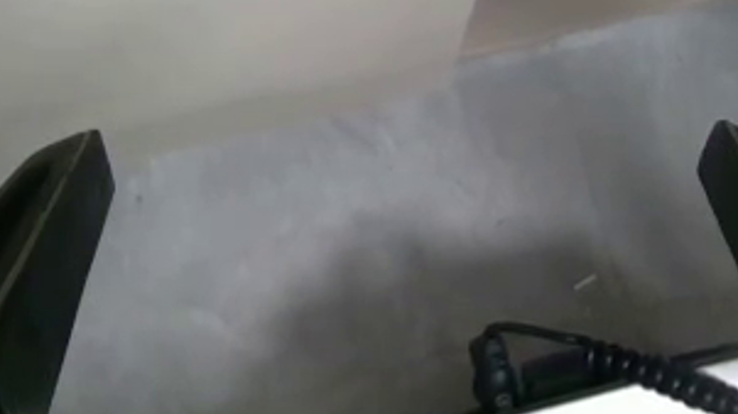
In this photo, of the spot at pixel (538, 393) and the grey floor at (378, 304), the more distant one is the grey floor at (378, 304).
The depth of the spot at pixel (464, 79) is 29.6 inches.
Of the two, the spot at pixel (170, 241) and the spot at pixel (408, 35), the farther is the spot at pixel (170, 241).
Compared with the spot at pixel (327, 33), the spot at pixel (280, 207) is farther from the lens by 11.3 inches.
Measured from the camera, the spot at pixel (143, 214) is 28.9 inches away.
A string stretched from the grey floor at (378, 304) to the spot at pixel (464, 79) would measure 8.9 inches.
